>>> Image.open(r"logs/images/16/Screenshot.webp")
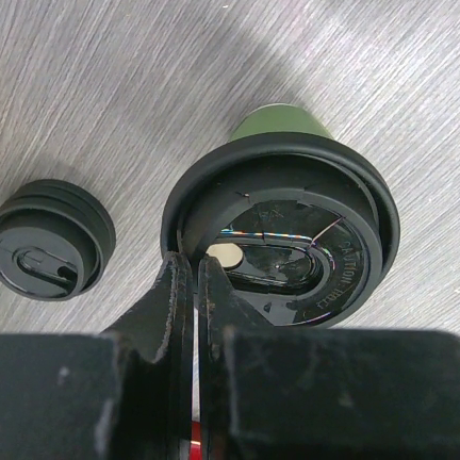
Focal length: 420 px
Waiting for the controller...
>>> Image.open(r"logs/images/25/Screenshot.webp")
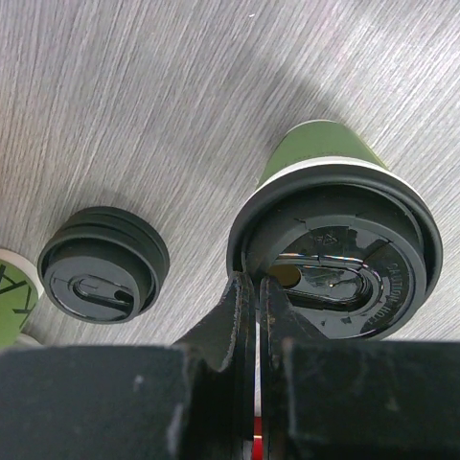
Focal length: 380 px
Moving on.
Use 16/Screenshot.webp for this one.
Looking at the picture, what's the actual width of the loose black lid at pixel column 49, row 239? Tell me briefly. Close to 9.1 centimeters.
